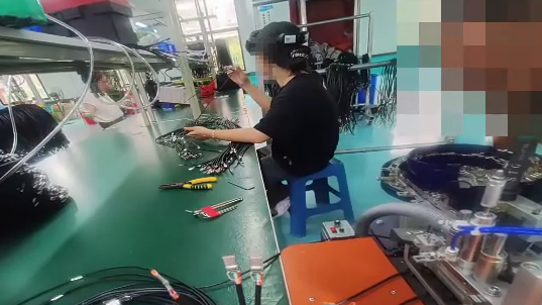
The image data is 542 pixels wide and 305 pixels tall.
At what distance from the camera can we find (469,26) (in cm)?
59.5

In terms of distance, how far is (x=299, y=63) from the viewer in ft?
4.841

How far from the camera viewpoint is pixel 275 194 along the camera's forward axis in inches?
82.07

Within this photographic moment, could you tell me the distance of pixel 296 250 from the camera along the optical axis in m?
0.490

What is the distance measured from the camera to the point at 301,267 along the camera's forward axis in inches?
17.57

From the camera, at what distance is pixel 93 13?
96.5cm

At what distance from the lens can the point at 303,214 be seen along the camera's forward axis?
1773mm

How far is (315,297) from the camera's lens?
384mm

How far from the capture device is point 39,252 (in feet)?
1.904
